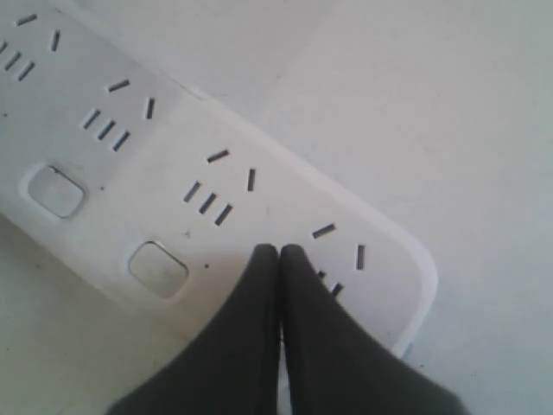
<question>how far is the switch in front of gripper along the direction its pointing
Answer in m.</question>
<answer>0.016 meters</answer>
<question>need to line the fingers up with the switch, which way, left or right?
A: left
B: right</question>
<answer>A: left</answer>
